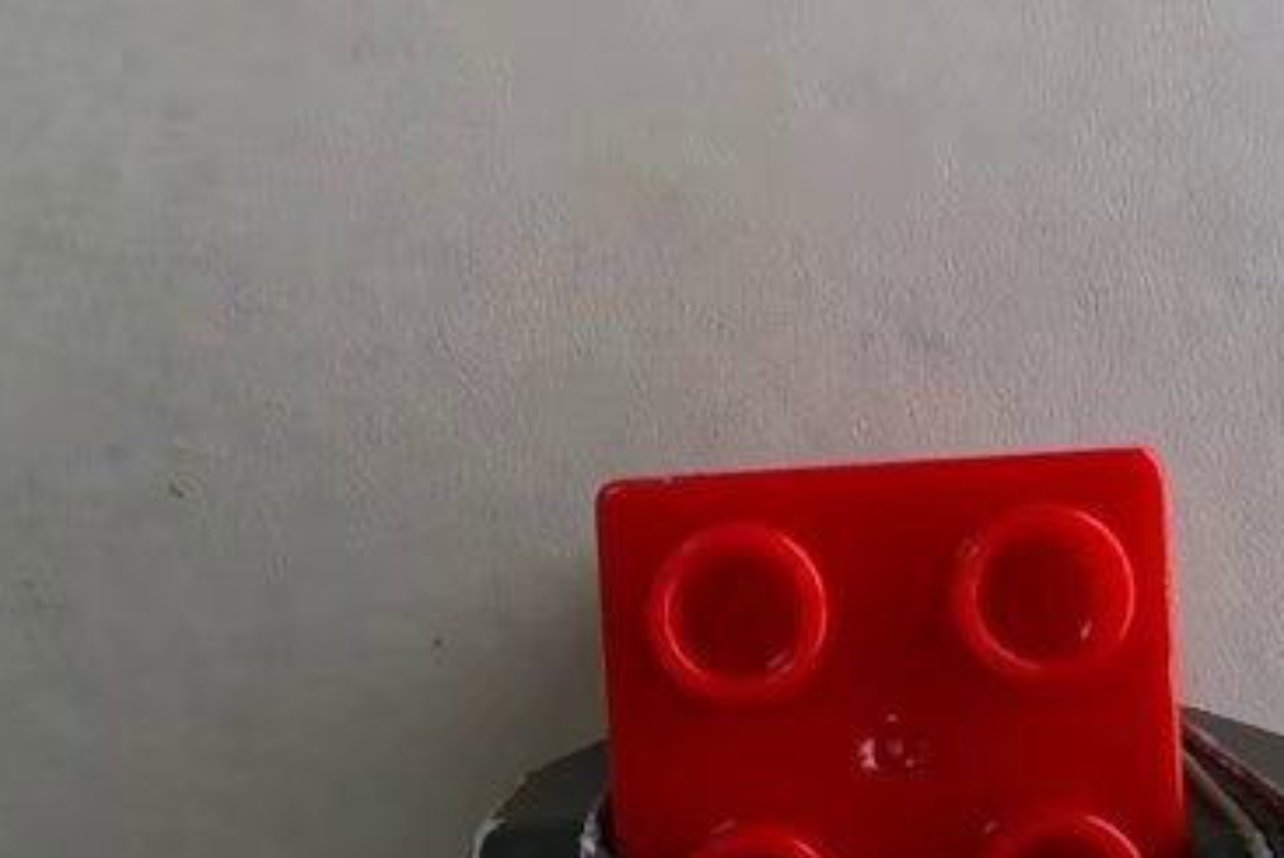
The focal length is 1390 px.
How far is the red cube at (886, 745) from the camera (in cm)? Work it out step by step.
Physical size ≈ 3.2 cm
Edge pixels: (609, 763), (1178, 728)
Apparent size = √((1178 − 609)² + (763 − 728)²) = 570 px
Depth = focal length × physical size ÷ apparent size = 1390 × 3.2 ÷ 570 = 7.8 cm
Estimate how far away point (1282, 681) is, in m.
0.111
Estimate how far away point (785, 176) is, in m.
0.113
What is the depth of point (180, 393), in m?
0.110
